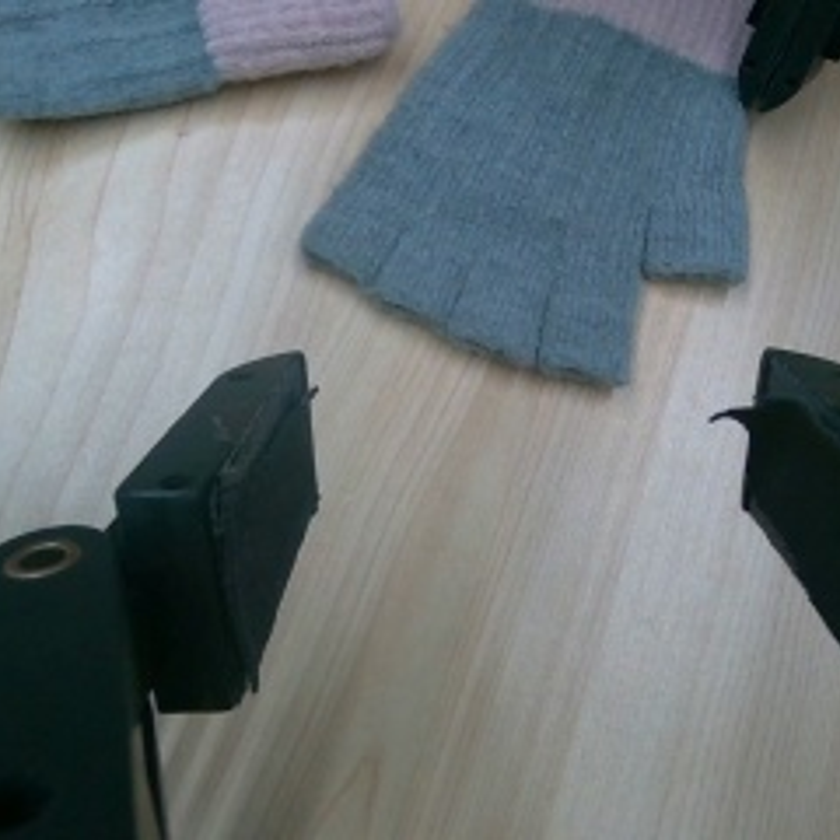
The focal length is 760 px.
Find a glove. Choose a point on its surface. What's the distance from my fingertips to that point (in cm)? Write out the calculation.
Where the fingertips would meet: pixel (516, 387), depth: about 10.8 cm
Glove: pixel (540, 183), depth: about 21.6 cm
Forward = object depth - fingertip depth = 21.6 - 10.8 = 10.8 cm
Right of the fingertips: about 1.2 cm
Down from the fingertips: about -6.3 cm
Total distance = sqrt(forward^2 + right^2 + down^2) = sqrt(10.8^2 + 1.2^2 + (-6.3)^2) = 12.6 cm
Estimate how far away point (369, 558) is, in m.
0.184
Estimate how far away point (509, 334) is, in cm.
19.9
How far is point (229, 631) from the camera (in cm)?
7.6
